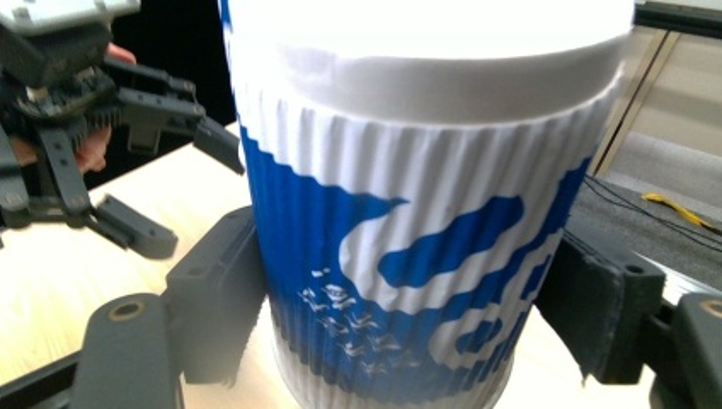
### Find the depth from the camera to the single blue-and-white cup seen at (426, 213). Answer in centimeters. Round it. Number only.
5

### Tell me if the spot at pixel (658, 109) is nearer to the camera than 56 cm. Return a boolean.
False

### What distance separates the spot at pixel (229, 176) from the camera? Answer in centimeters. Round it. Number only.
60

